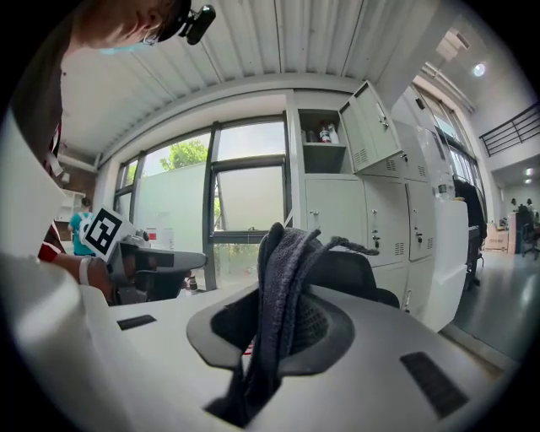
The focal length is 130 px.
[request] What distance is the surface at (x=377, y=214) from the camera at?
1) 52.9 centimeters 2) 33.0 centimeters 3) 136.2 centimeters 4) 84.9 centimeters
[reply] 1
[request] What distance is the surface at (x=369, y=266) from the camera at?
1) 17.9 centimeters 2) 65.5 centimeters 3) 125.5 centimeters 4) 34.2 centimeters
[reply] 4
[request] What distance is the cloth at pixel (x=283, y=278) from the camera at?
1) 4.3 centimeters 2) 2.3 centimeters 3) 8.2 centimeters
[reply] 3
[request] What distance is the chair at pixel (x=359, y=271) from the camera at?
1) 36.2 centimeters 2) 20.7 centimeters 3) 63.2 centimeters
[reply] 1
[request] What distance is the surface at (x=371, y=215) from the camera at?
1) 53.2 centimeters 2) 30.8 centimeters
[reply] 1
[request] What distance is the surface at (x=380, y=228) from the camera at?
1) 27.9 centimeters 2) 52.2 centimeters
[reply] 2
